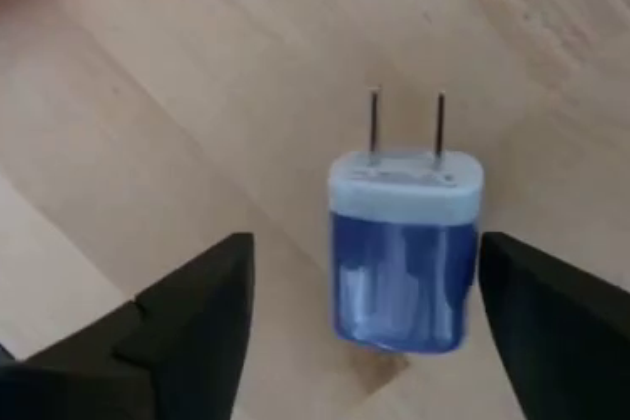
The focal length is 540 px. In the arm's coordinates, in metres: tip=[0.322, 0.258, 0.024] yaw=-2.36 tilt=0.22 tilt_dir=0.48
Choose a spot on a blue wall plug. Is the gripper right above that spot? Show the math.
Blue wall plug: pixel (404, 251)
Spot straight below the gripper: (365, 252)
Error right in the picture ≈ 0.008 m
Error up in the picture ≈ 0.006 m
Picture right, in the arm's axes = (cos(yaw), sin(yaw)) = (cos(-2.36), sin(-2.36)) = (-0.710, -0.704)
Picture up, in the arm's axes = (-sin(yaw), cos(yaw)) = (0.704, -0.710)
Move = error right × picture right + error up × picture up = 0.008 × (-0.710, -0.704) + 0.006 × (0.704, -0.710) = (-0.001, -0.010) m
New position = tip + move = (0.322, 0.258) + (-0.001, -0.010) = (0.321, 0.248) m
Distance to move = √((-0.001)² + (-0.010)²) = 0.010 m
Lined up (within 0.02 m)? 0.010 < 0.02, so yes
